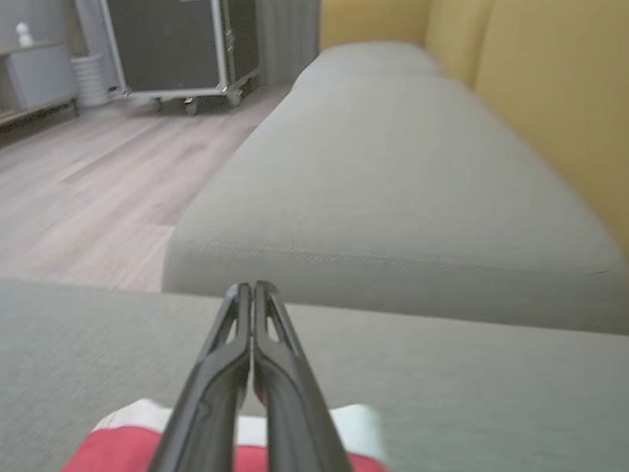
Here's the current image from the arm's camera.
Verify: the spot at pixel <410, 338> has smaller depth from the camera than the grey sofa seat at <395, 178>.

Yes

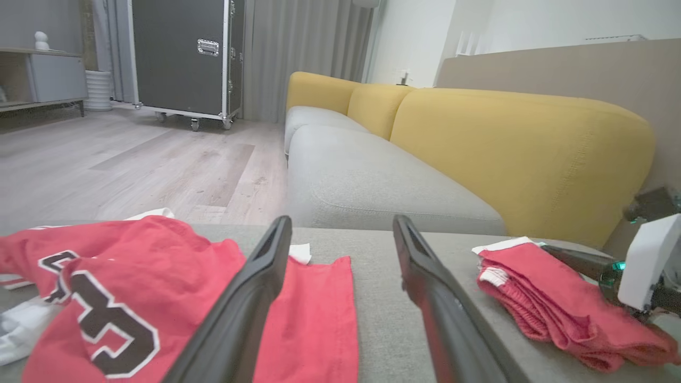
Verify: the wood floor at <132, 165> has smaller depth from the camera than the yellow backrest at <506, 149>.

No

